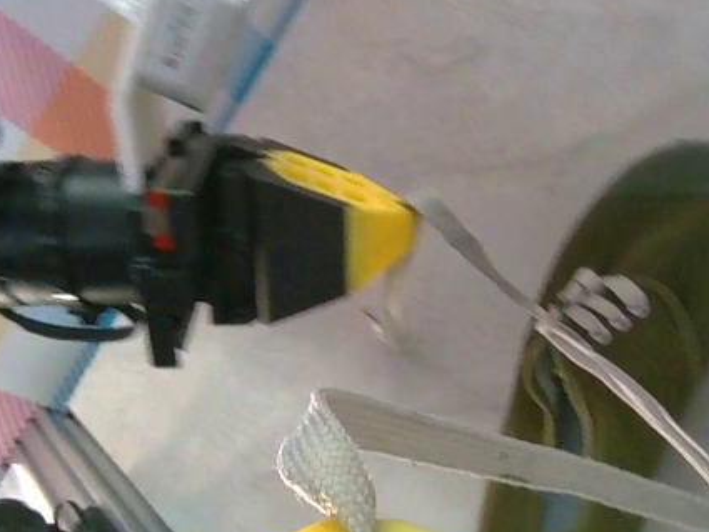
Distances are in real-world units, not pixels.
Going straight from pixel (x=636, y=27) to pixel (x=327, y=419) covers 45.6 cm.
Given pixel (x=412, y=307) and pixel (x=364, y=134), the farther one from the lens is pixel (x=364, y=134).
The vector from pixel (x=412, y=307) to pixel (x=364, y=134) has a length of 20.1 cm.
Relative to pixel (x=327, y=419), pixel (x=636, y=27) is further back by 36.8 cm.
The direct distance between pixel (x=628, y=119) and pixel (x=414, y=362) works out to 21.0 cm.
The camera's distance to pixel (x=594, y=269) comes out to 34.3 cm.
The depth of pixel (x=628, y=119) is 42.5 cm.
